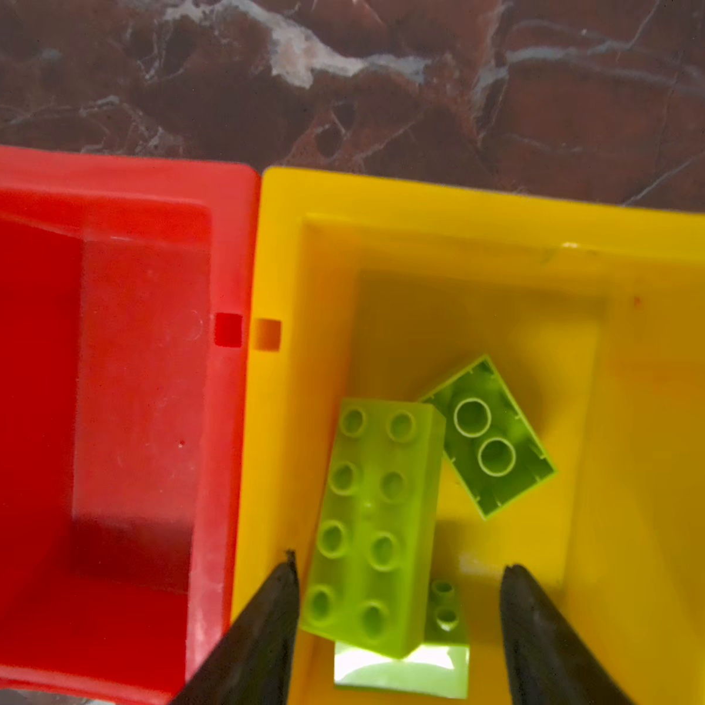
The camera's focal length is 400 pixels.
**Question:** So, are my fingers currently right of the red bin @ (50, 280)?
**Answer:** yes

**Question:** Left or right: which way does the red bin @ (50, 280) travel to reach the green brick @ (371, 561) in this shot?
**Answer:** right

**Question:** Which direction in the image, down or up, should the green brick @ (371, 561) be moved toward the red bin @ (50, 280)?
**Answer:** up

